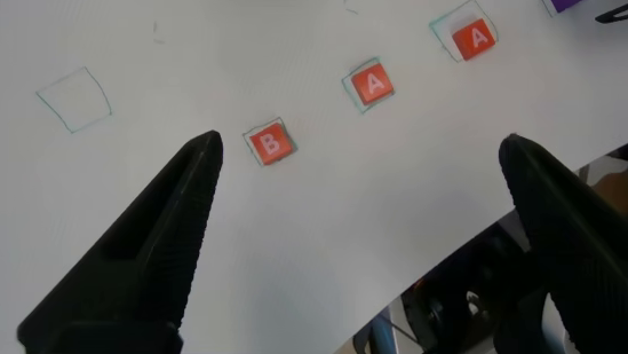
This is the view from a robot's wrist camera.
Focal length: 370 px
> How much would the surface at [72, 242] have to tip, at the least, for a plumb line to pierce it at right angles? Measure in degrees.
around 0 deg
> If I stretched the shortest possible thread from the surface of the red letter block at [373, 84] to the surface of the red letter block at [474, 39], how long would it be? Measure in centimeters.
around 8cm
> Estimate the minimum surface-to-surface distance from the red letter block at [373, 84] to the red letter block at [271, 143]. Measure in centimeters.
around 8cm
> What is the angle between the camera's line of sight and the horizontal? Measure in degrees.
around 86 deg
